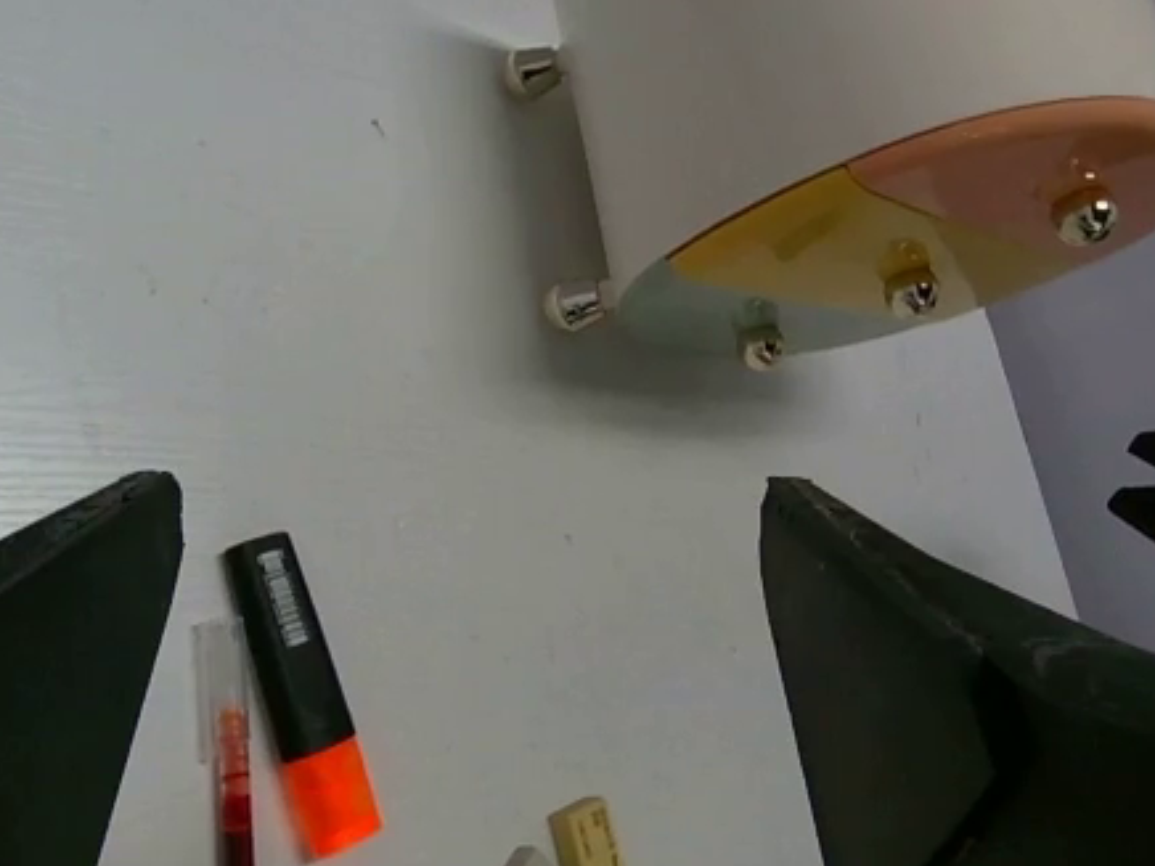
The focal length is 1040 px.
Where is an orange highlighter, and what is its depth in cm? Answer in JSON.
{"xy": [329, 801], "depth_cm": 33.5}
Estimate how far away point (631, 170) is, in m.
0.435
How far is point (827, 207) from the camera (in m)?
0.379
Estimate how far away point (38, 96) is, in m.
0.362
